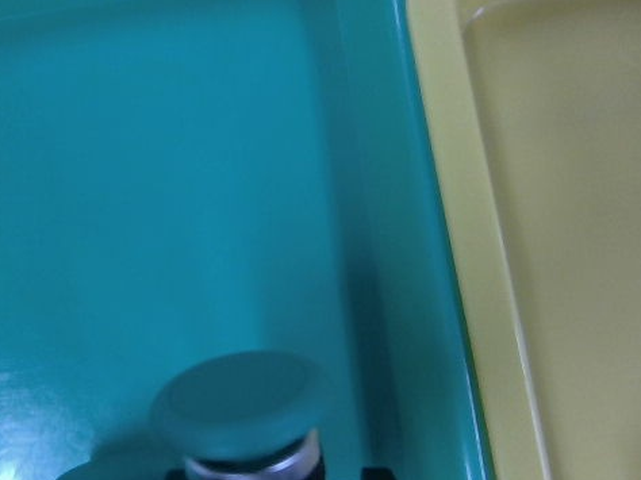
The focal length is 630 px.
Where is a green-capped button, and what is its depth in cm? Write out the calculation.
Location: (238, 407)
Endpoints: (152, 406), (322, 406)
Size in pixels = 322 − 152 = 170 px
Actual size ≈ 4.0 cm
Depth = focal length × actual size / size in pixels = 630 × 4.0 / 170 = 14.8 cm
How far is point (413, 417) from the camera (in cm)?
20.1
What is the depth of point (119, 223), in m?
0.218
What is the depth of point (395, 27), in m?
0.196
